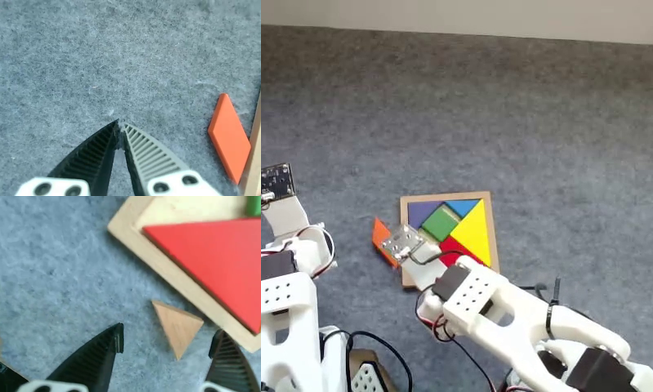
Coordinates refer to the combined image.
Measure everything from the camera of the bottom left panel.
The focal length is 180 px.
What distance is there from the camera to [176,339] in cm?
11.6

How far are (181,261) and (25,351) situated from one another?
12.5 cm

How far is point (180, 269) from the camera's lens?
0.103 m

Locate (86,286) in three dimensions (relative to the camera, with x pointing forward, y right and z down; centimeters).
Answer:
(11.4, -3.0, -0.5)

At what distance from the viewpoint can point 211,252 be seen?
0.096 meters

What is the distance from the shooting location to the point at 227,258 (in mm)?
97

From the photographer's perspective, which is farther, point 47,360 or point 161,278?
point 47,360

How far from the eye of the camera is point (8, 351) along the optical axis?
134mm

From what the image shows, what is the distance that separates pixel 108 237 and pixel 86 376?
72 mm

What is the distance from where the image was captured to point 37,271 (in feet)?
0.363

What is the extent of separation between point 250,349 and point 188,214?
0.093 m

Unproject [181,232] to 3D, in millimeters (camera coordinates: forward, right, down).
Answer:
(93, 23, -31)

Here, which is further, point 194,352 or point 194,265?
point 194,352

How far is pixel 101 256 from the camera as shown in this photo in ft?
0.350

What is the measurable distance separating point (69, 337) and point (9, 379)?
0.066 m

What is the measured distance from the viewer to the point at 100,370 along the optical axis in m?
0.085

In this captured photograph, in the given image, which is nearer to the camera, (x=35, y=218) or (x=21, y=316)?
(x=35, y=218)
